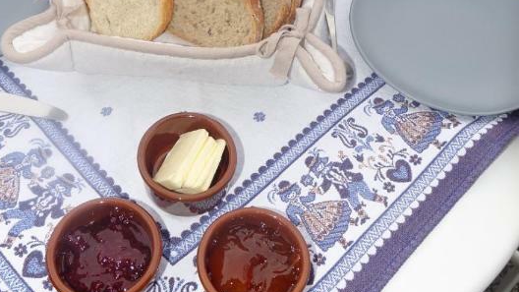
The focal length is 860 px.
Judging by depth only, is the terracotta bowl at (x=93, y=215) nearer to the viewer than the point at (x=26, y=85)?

yes

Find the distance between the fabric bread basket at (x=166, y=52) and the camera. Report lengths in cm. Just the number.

71.0

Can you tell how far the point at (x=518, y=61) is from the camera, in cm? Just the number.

79.3

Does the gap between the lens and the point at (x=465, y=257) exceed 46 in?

no

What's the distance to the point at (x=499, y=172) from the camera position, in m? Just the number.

0.752

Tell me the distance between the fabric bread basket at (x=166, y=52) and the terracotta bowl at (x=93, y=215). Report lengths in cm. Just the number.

14.5

